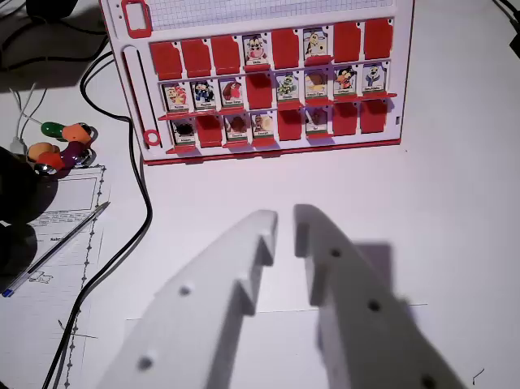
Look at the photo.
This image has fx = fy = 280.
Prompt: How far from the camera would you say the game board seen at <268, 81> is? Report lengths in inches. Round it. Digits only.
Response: 12

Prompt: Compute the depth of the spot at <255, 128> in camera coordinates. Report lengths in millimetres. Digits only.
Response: 333

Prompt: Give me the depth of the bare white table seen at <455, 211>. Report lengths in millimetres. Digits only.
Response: 299

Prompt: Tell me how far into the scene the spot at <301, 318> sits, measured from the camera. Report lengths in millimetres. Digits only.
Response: 269

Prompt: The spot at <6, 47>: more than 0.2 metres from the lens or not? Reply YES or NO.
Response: YES

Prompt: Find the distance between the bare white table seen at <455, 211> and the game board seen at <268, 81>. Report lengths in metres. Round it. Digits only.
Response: 0.24

